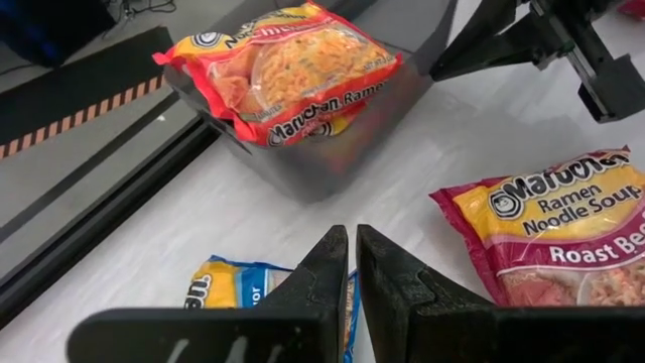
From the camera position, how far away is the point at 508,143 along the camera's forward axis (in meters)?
0.259

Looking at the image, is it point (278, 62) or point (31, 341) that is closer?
point (278, 62)

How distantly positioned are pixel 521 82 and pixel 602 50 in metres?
0.097

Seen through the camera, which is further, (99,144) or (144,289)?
(99,144)

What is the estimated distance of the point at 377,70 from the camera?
22.2 cm

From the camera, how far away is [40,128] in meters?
1.621

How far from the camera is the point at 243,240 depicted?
0.818 feet

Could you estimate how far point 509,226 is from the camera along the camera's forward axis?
194 mm

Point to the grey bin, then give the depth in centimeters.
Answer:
[333, 131], 21.2 centimeters

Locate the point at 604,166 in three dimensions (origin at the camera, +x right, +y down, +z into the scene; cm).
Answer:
(17.4, -1.1, 20.1)

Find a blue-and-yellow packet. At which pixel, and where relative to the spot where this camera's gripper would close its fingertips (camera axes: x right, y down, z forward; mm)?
(231,285), offset (-69, 44, 93)

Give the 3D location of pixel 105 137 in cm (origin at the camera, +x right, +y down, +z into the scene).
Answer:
(-104.8, -22.4, 154.3)

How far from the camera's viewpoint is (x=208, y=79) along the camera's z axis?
20.1 cm

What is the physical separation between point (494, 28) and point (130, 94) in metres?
1.857

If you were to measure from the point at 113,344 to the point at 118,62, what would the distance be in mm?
2215

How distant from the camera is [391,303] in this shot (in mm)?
70

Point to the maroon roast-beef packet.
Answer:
(559, 227)

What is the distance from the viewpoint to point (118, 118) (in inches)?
62.65

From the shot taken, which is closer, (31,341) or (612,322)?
(612,322)

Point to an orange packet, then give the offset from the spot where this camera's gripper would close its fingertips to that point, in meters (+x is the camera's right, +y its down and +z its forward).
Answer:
(287, 66), offset (-0.034, -0.093, 0.094)

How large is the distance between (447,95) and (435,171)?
81mm
